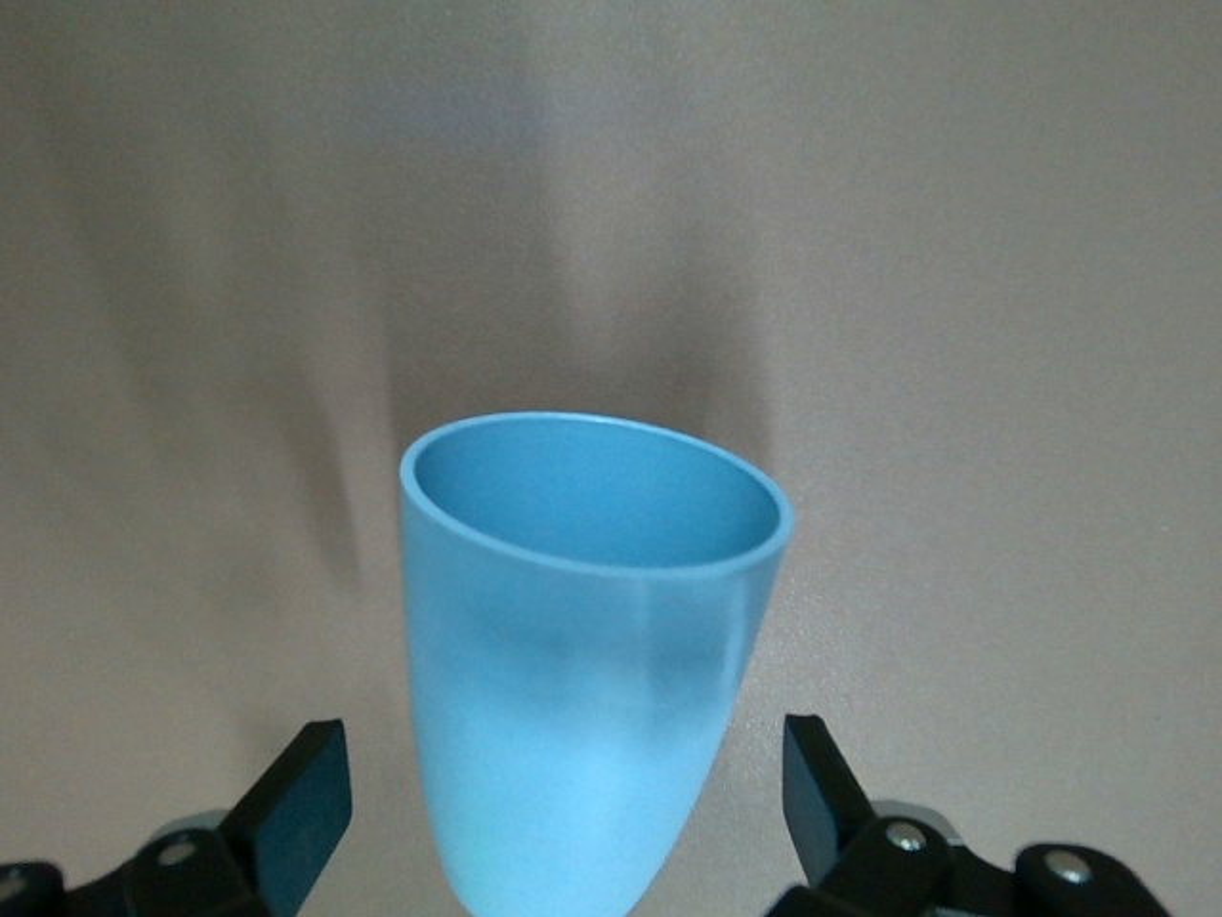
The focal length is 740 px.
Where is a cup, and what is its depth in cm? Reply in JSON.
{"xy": [545, 686], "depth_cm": 12.0}
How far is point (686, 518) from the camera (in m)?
0.169
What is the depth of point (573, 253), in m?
0.180
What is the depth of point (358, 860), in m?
0.220
